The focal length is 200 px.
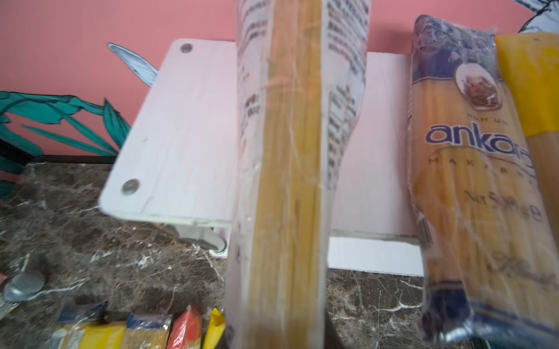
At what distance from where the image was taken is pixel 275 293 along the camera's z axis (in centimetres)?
5.3

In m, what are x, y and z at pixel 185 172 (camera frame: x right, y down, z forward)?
(-0.074, -0.006, 0.156)

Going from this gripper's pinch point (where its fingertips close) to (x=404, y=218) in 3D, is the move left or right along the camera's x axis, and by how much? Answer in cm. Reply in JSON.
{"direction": "right", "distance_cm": 9.5}

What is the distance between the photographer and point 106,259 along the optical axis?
45.3 centimetres

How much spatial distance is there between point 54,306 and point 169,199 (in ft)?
1.726

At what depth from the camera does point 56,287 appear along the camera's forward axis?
427 mm

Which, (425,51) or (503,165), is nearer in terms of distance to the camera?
(503,165)

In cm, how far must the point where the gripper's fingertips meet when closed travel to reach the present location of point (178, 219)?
8.9

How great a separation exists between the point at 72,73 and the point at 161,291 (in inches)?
17.39

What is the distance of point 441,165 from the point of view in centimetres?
13.3

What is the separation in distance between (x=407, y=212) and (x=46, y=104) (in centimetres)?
69.0

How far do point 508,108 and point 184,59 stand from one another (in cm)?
29.7

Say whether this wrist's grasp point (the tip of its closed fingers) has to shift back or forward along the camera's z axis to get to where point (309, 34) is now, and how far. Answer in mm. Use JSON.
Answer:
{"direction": "back", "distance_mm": 27}

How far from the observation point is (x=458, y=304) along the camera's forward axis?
3.83 inches

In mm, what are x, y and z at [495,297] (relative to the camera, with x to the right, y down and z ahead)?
(108, 54, 96)

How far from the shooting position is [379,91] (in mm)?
198

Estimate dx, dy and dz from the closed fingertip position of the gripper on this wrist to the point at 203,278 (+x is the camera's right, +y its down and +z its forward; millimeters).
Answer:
(-165, 154, 344)

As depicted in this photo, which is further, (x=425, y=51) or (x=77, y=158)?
(x=77, y=158)

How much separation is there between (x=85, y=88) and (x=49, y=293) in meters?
0.417

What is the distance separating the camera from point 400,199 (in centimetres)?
15.1

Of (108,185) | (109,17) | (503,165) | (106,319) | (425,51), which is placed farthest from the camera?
(106,319)

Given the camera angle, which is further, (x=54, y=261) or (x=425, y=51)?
(x=54, y=261)

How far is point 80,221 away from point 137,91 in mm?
348

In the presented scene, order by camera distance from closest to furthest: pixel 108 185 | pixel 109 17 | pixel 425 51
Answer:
pixel 108 185
pixel 425 51
pixel 109 17

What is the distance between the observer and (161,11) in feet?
0.954

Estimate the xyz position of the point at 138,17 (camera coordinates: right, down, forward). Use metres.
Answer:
(-0.210, -0.233, 0.296)

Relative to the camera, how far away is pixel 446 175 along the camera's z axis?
0.129 metres
